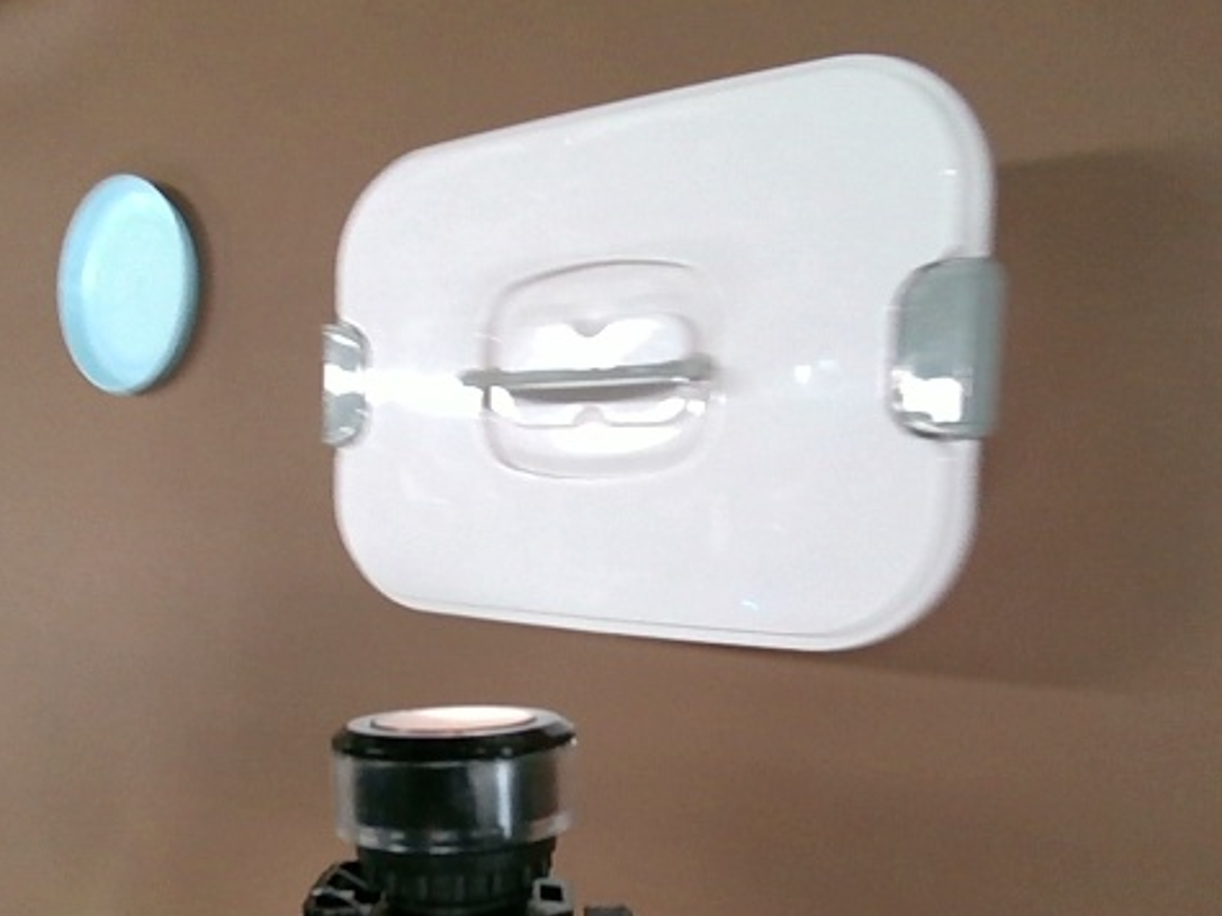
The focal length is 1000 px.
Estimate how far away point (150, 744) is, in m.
0.917
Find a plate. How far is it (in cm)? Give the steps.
Pixel: (127, 276)
Opposite edges: (127, 176), (127, 392)
Apparent size = 392 - 176 = 216 px
Real size ≈ 18.3 cm
Depth = focal length * real size / apparent size = 1000 * 18.3 / 216 = 84.7 cm
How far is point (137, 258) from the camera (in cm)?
85.4
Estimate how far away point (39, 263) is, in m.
0.961
